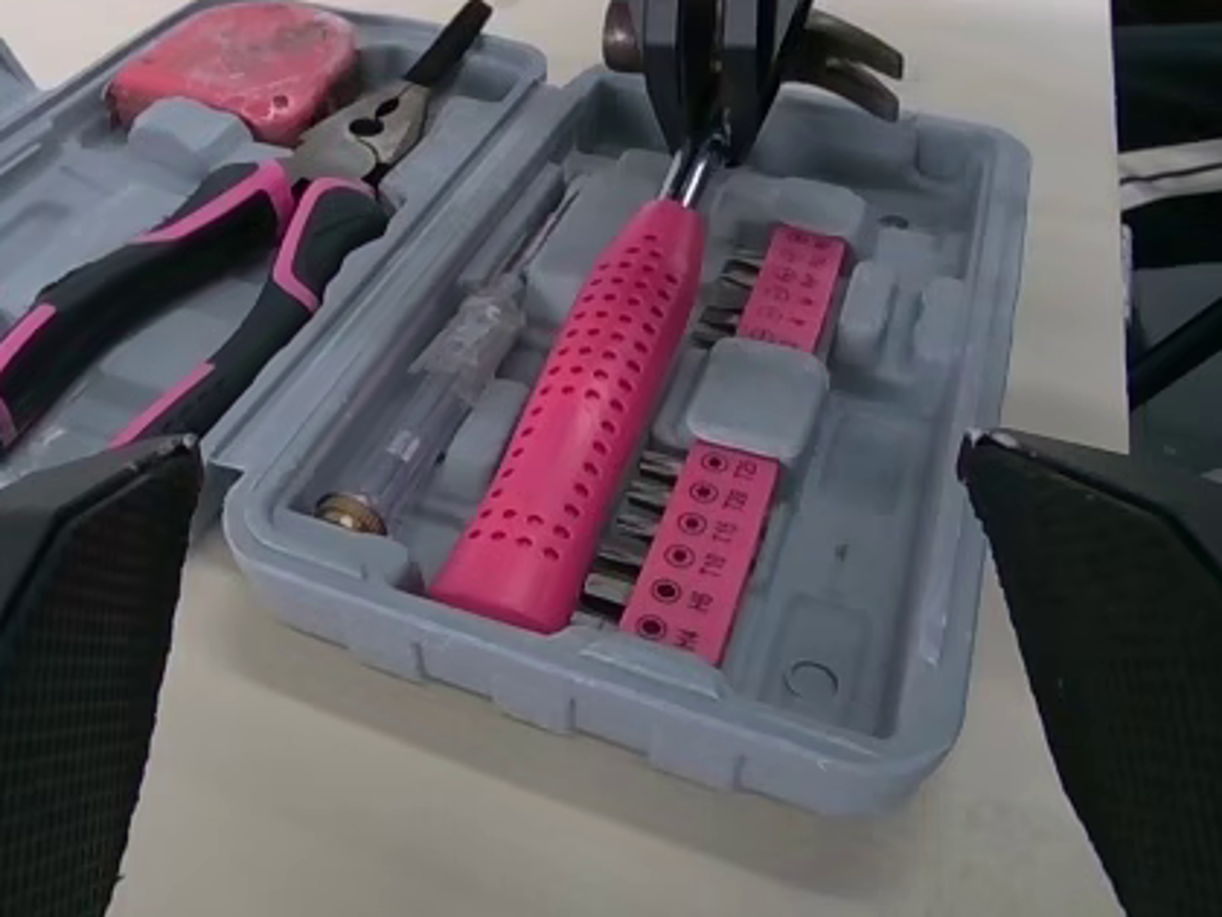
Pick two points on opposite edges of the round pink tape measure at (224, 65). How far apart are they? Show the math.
True size ≈ 6.2 cm
Edge pixels: (137, 53), (354, 83)
Size in the image = √((354 − 137)² + (83 − 53)²) = 219 px
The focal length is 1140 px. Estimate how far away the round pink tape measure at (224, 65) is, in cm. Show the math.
Depth = focal length × true size ÷ size in the image = 1140 × 6.2 ÷ 219 = 32.3 cm
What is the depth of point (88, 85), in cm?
31.5
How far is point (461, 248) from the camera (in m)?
0.25
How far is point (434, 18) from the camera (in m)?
0.39
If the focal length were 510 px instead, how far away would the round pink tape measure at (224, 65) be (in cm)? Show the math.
Depth = focal length × true size ÷ size in the image = 510 × 6.2 ÷ 219 = 14.4 cm
